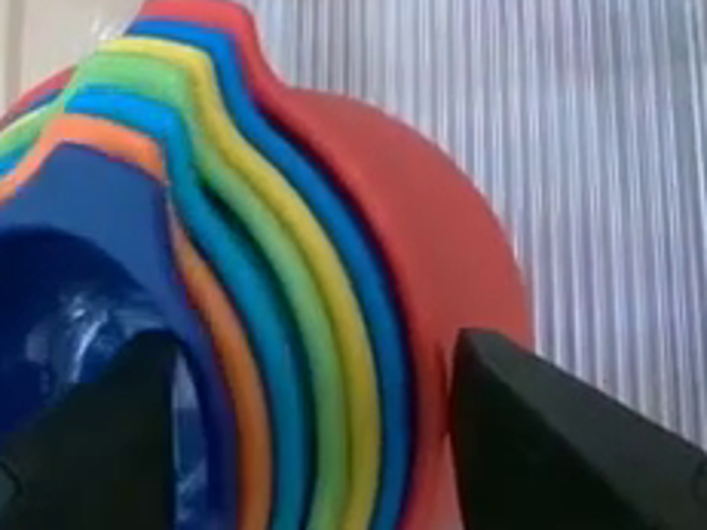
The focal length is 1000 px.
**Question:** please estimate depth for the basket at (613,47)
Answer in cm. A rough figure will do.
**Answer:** Around 19 cm

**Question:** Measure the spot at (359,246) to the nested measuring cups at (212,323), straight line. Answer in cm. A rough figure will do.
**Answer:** Around 2 cm

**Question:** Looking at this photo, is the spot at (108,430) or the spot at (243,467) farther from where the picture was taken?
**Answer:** The spot at (243,467)

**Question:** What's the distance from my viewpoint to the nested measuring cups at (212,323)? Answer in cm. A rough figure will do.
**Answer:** Around 10 cm

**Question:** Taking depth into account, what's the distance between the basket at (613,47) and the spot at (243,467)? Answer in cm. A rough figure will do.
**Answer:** Around 12 cm

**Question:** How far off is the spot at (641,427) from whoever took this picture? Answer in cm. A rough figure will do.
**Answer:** Around 8 cm

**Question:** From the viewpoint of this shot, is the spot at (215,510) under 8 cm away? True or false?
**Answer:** False

